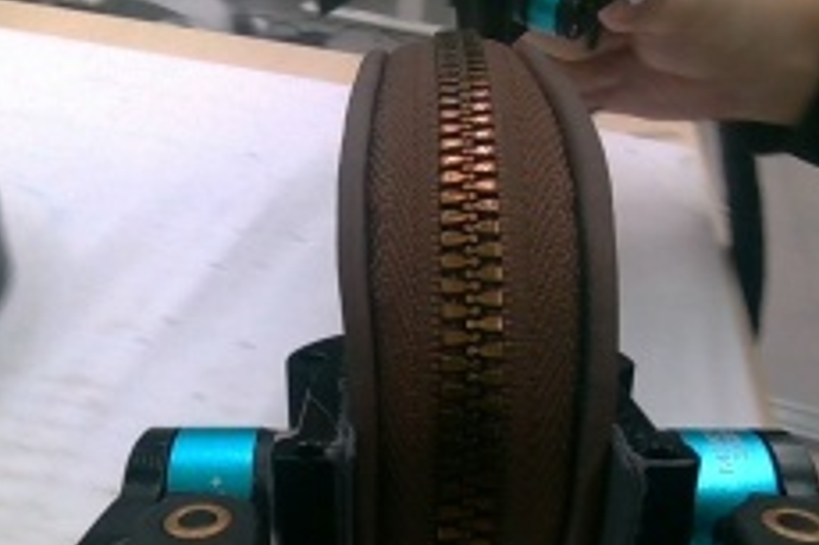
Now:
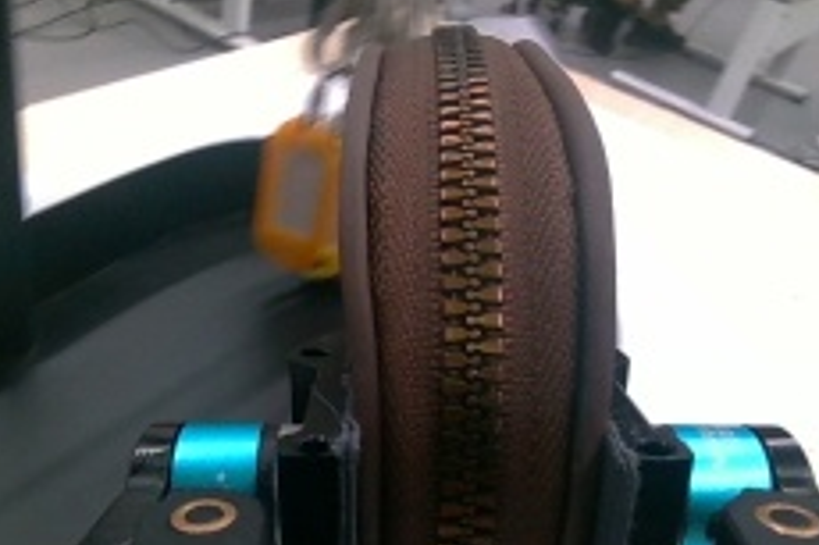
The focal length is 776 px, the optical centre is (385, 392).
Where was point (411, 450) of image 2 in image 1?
moved
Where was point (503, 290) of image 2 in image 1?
moved
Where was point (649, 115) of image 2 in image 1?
[164, 39]
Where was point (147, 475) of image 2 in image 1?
on the gripper
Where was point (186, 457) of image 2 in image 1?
on the gripper
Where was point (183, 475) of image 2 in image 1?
on the gripper
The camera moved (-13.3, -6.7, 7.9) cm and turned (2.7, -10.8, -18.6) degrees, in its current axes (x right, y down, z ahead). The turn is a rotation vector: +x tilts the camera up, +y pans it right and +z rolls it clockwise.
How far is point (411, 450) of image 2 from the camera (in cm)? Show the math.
Same point in image 1: it moved, so can't triangulate
Depth ~ 8.3 cm
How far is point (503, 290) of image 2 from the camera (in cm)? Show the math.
Same point in image 1: it moved, so can't triangulate
Depth ~ 8.1 cm
